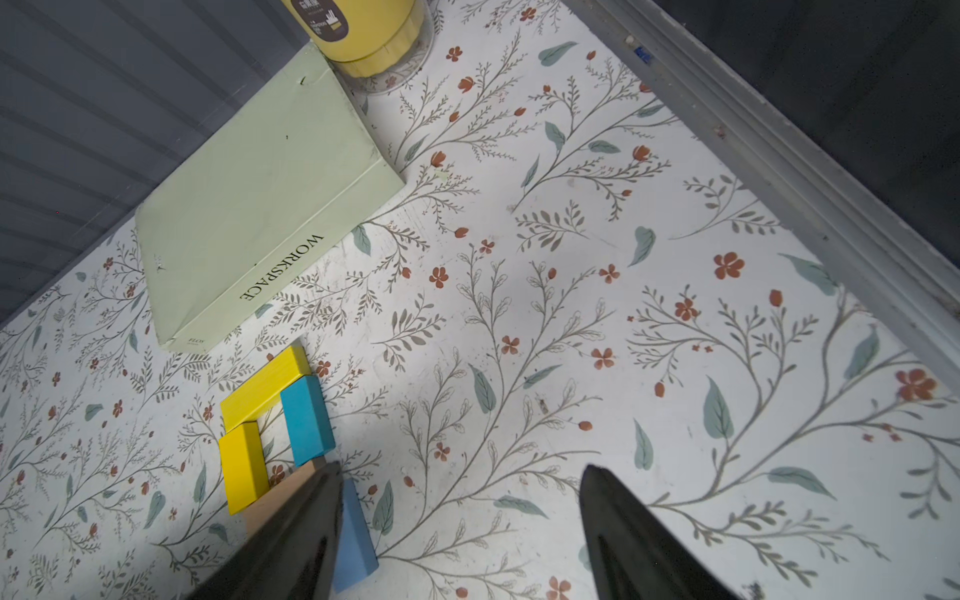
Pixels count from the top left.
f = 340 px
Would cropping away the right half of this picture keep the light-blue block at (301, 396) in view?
yes
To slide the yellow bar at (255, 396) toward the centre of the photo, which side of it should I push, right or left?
left
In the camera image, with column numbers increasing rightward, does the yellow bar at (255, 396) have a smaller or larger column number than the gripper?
smaller
